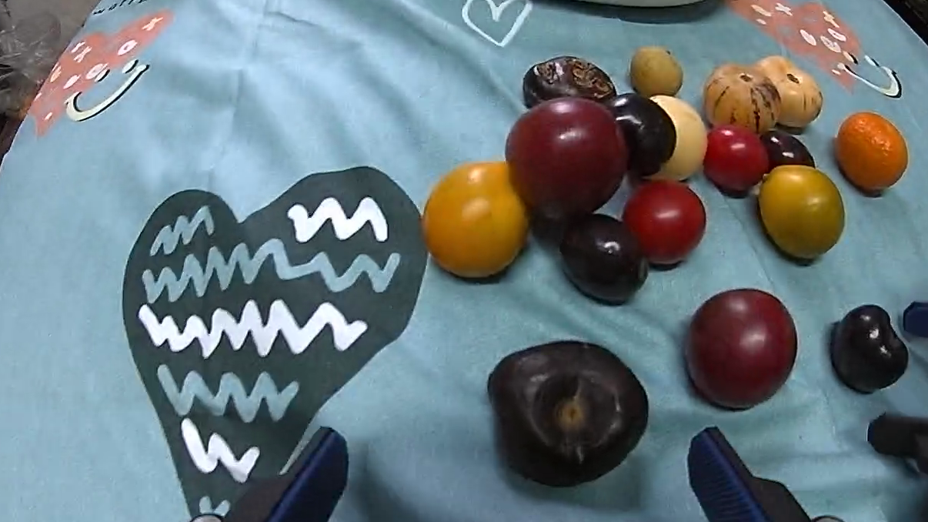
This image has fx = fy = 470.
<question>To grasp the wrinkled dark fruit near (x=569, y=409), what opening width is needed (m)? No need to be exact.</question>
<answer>~0.05 metres.</answer>
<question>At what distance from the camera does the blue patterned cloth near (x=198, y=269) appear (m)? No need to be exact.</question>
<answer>~0.16 metres.</answer>
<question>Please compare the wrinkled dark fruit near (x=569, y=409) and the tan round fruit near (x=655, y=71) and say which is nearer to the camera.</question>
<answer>The wrinkled dark fruit.</answer>
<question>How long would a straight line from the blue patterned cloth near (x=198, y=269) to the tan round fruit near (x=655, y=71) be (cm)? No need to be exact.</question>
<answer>~23 centimetres.</answer>
